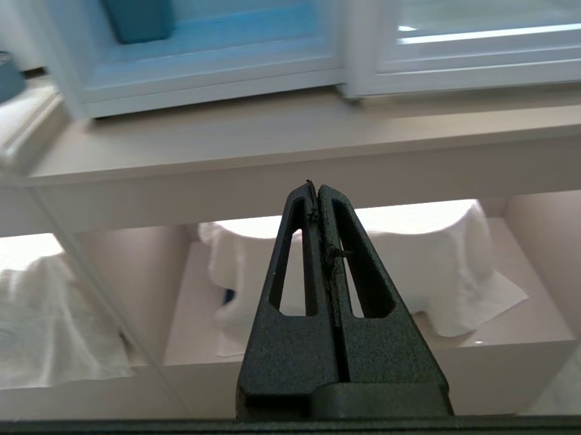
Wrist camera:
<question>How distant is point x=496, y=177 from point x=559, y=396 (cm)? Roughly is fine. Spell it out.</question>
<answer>ninety-five centimetres</answer>
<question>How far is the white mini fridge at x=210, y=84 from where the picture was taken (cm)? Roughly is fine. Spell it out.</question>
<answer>fifty centimetres</answer>
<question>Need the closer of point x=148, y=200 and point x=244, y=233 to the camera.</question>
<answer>point x=148, y=200</answer>
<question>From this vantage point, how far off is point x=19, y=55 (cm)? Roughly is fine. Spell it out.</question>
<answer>sixty-six centimetres</answer>
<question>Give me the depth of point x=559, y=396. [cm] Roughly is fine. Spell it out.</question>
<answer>one hundred eight centimetres</answer>
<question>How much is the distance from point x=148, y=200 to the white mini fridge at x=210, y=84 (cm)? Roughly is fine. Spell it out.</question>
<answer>seventeen centimetres</answer>
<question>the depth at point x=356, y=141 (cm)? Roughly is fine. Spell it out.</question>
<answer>forty-four centimetres</answer>
